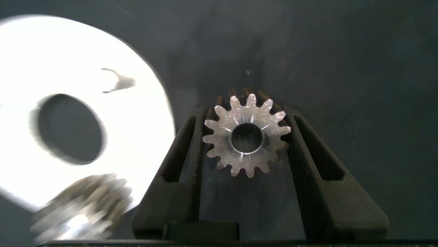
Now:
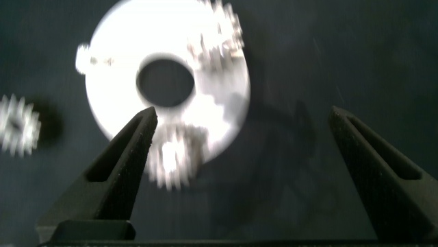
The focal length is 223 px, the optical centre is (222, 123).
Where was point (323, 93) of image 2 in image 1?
hidden
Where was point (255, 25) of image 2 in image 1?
[169, 50]
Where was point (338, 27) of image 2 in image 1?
[272, 46]
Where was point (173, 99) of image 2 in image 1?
[83, 145]
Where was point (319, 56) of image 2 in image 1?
[253, 83]
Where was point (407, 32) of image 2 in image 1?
[355, 48]
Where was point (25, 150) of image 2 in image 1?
out of view
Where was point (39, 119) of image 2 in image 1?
out of view
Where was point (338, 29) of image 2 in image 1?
[272, 48]
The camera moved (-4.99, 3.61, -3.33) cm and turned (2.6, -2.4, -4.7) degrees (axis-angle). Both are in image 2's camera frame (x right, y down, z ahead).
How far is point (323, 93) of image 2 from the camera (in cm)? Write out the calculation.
In image 1: hidden, so can't triangulate
Depth ≈ 18.3 cm
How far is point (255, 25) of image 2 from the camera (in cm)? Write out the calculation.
In image 1: (169, 50)
Lens distortion: small
Without the rotation = (169, 50) rotated by (-2.6, 2.4, 4.7) degrees = (185, 58)
Shift in x = 185 - 255 = -70 px
Pixels from centre = 185 - 222 = -37 px
Depth = (focal length · move right - pixels from centre · move ahead) / shift = (223 · (-4.99) - (-37) · (-3.33)) / (-70) = (-1112.77 - 123.21) / (-70) = -1235.98 / (-70) = 17.7 cm
